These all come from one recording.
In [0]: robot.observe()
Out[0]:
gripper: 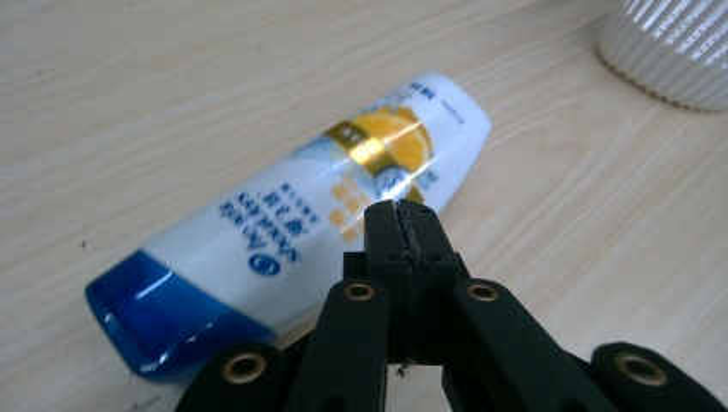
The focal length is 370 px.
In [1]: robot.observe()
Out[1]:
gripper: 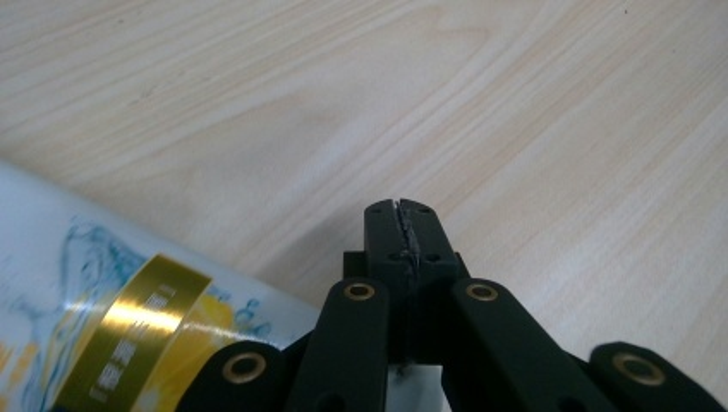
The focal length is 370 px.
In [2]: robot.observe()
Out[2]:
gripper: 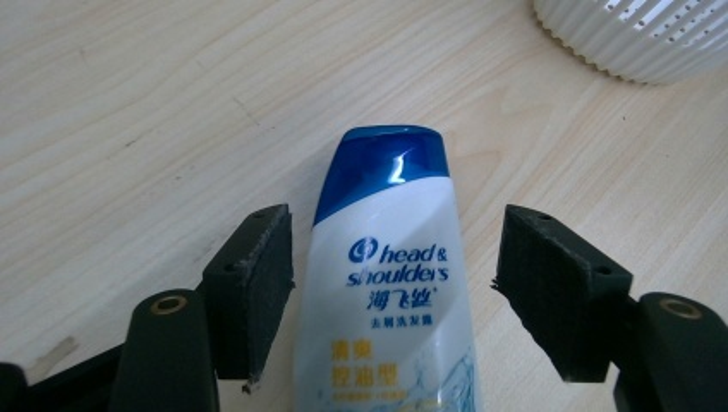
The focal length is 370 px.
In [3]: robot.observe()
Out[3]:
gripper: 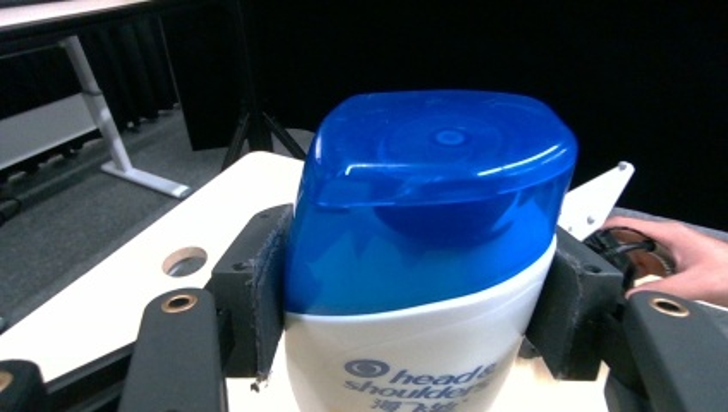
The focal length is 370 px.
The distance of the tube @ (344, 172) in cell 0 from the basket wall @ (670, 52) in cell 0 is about 21.8 centimeters.
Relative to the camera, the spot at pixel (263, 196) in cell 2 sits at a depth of 15.8 centimeters.
